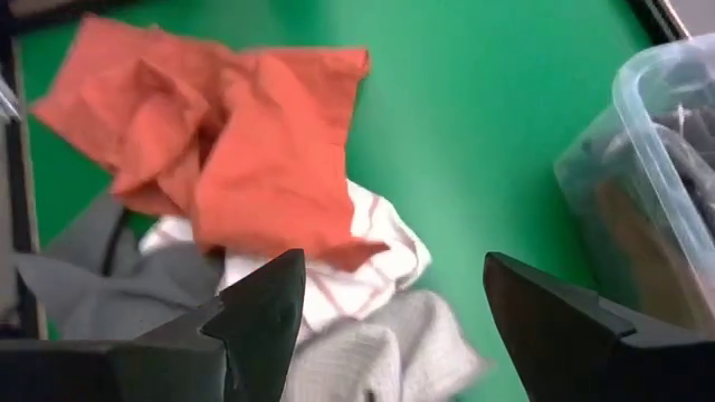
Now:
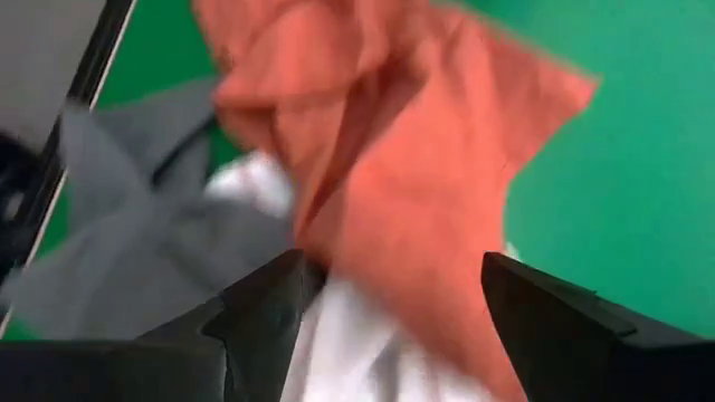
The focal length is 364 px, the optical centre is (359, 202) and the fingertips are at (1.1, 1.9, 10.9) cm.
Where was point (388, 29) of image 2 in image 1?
[205, 91]
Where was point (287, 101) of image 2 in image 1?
[161, 171]
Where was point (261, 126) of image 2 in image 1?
[155, 196]
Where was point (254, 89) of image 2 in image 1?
[137, 175]
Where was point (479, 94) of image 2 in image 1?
[287, 94]
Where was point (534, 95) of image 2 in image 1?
[328, 75]
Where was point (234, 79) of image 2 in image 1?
[121, 176]
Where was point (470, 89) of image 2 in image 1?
[277, 95]
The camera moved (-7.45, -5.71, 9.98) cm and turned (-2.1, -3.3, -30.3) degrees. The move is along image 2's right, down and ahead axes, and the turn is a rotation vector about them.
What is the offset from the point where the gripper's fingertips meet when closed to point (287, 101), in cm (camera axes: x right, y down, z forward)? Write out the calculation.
Match in image 1: (161, 171)
Lens distortion: small
With the camera's turn undone = (161, 171) rotated by (2.1, 3.3, 30.3) degrees = (230, 70)
Shift in x = 230 - 287 = -57 px
Pixels from centre = 230 - 359 = -129 px
Depth = (focal length · move right - pixels from centre · move ahead) / shift = (364 · (-7.45) - (-129) · 9.98) / (-57) = (-2711.8 - (-1287.42)) / (-57) = -1424.38 / (-57) = 25.0 cm
Right of the camera = (x - centre x) · depth / focal length = (287 - 359) · 25.0 / 364 = -4.9 cm
Down from the camera = (y - centre y) · depth / focal length = (101 - 202) · 25.0 / 364 = -6.9 cm
From the fingertips = (right, down, depth) - fingertips = (-4.9, -6.9, 25.0) - (1.1, 1.9, 10.9) = (-6.0, -8.8, 14.1) cm
Between the fingers? no
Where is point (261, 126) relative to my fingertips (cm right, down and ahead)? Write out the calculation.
Match in image 1: (155, 196)
Lens distortion: small
With the camera's turn undone = (155, 196) rotated by (2.1, 3.3, 30.3) degrees = (213, 89)
Shift in x = 213 - 261 = -48 px
Pixels from centre = 213 - 359 = -146 px
Depth = (focal length · move right - pixels from centre · move ahead) / shift = (364 · (-7.45) - (-146) · 9.98) / (-48) = (-2711.8 - (-1457.08)) / (-48) = -1254.72 / (-48) = 26.1 cm
Right of the camera = (x - centre x) · depth / focal length = (261 - 359) · 26.1 / 364 = -7.0 cm
Down from the camera = (y - centre y) · depth / focal length = (126 - 202) · 26.1 / 364 = -5.4 cm
From the fingertips = (right, down, depth) - fingertips = (-7.0, -5.4, 26.1) - (1.1, 1.9, 10.9) = (-8.1, -7.3, 15.2) cm
Between the fingers? no
